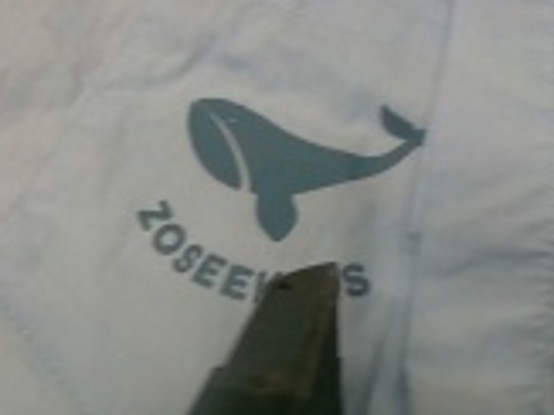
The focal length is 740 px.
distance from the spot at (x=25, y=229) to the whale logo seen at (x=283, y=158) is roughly four centimetres
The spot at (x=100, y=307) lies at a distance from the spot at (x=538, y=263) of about six centimetres.
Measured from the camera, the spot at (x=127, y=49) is thirteen centimetres away.
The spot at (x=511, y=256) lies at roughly ten centimetres from the camera.
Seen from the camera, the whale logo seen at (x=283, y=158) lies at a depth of eleven centimetres.
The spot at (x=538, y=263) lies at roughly nine centimetres from the camera.
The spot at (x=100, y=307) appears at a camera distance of ten centimetres.
